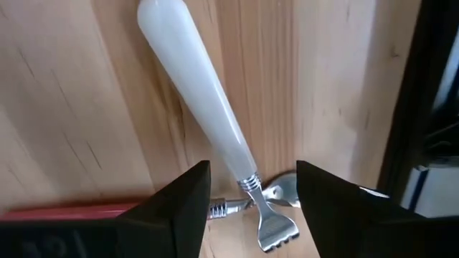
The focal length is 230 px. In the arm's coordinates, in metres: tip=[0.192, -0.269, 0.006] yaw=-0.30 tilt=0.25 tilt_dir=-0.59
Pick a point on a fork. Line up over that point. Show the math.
Fork: pixel (165, 18)
Spot straight below the gripper: (249, 158)
Gap right in the picture: about -0.035 m
Gap up in the picture: about 0.063 m
Picture right, in the arm's axes = (cos(yaw), sin(yaw)) = (cos(-0.30), sin(-0.30)) = (0.955, -0.296)
Picture up, in the arm's axes = (-sin(yaw), cos(yaw)) = (0.296, 0.955)
Move = gap right * picture right + gap up * picture up = -0.035 * (0.955, -0.296) + 0.063 * (0.296, 0.955) = (-0.015, 0.071) m
New position = tip + move = (0.192, -0.269) + (-0.015, 0.071) = (0.177, -0.198) m
Length of the move = sqrt((-0.015)^2 + 0.071^2) = 0.073 m
Lined up already (within 0.02 m)? 0.073 >= 0.02, so no
